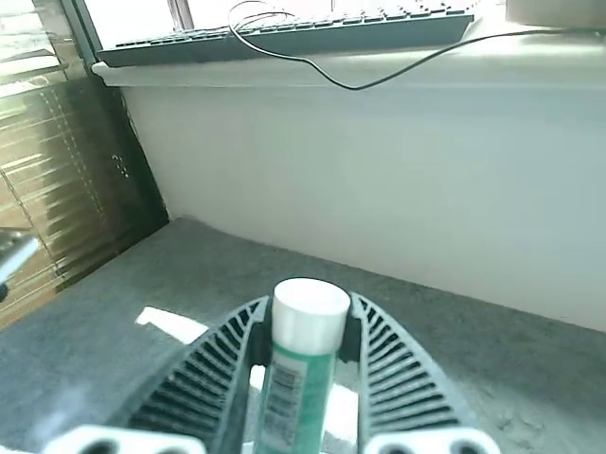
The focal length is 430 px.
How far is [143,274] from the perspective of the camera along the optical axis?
25.13 inches

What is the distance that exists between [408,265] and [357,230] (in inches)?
2.98

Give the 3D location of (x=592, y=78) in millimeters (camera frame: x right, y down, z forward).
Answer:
(191, -103, 294)

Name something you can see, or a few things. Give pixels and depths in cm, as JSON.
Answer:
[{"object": "white wall", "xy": [380, 189], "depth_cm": 48.1}, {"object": "glue stick", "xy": [298, 359], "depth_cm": 11.8}]

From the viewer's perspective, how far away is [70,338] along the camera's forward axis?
0.542m

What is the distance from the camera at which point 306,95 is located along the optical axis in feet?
1.538

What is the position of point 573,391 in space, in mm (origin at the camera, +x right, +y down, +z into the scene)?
(224, 142, 370)

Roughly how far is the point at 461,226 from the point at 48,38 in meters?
0.619

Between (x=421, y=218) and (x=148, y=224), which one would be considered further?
(x=148, y=224)

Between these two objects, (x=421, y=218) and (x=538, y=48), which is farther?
(x=421, y=218)

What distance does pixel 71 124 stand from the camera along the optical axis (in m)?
0.658

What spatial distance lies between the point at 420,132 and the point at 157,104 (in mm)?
417

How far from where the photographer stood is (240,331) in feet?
0.375

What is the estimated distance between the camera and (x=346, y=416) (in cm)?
38.4

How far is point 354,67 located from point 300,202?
0.229 m

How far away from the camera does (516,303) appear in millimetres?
455

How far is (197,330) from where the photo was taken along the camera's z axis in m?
0.514

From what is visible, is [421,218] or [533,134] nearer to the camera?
[533,134]
